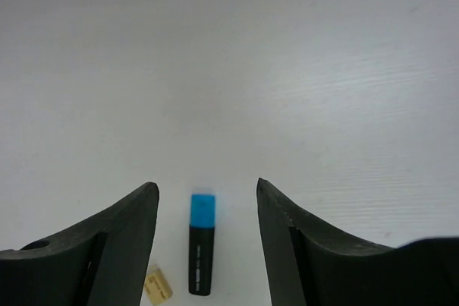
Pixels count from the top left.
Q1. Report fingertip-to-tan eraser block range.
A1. 8.7 inches.

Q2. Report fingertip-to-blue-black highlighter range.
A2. 6.5 inches.

